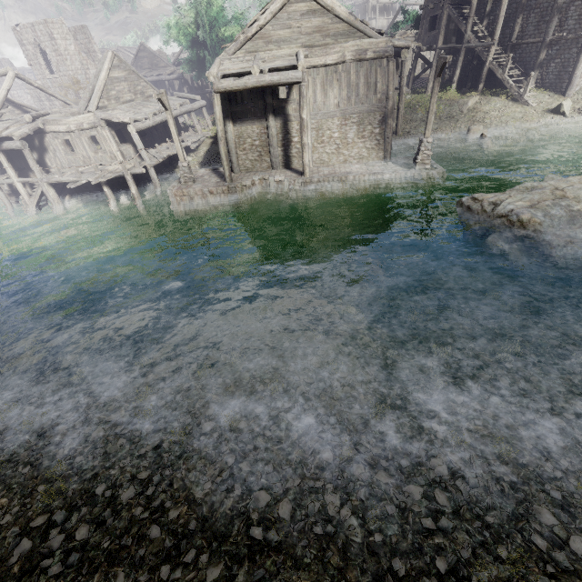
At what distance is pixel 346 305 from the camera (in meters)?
9.44

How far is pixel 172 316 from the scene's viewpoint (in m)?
10.1

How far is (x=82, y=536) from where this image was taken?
14.8ft

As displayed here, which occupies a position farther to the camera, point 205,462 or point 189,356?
point 189,356

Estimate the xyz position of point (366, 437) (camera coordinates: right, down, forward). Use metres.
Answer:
(1.43, 2.79, 5.53)

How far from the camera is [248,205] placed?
17.7 m

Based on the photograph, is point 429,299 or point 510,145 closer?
point 429,299

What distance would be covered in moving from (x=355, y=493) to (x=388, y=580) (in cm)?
109

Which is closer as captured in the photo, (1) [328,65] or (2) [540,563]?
(2) [540,563]

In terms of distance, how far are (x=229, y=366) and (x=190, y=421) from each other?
69.7 inches

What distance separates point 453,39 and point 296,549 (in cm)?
3605

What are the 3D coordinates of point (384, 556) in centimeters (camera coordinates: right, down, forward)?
(126, 360, 394)

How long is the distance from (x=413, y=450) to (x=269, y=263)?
28.8ft

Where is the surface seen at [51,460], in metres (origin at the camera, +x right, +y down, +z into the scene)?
(-4.78, 3.39, 5.81)

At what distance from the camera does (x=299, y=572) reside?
12.7 ft

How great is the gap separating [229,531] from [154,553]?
43.1 inches

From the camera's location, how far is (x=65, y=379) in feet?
26.5

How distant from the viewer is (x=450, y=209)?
14141 millimetres

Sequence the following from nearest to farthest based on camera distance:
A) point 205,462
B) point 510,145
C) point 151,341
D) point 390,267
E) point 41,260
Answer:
point 205,462 → point 151,341 → point 390,267 → point 41,260 → point 510,145

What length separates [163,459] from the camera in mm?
5566

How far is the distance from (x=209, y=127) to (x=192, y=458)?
30688 millimetres

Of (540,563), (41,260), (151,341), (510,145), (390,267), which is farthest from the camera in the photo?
(510,145)

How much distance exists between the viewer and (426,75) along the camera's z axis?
134 feet
